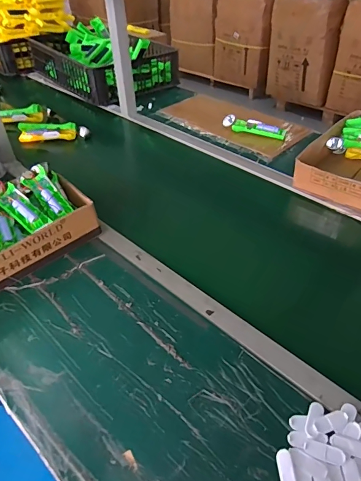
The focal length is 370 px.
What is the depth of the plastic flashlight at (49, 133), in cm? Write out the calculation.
Edge pixels: (20, 133), (89, 132)
Physical span ≈ 21.8 cm
Span in the image = √((89 - 20)² + (133 - 132)²) = 69 px
Distance = focal length × physical span / span in the image = 370 × 21.8 / 69 = 116.9 cm
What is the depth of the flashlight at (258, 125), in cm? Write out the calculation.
Edge pixels: (222, 120), (286, 136)
Physical span ≈ 20.8 cm
Span in the image = √((286 - 222)² + (136 - 120)²) = 66 px
Distance = focal length × physical span / span in the image = 370 × 20.8 / 66 = 116.6 cm
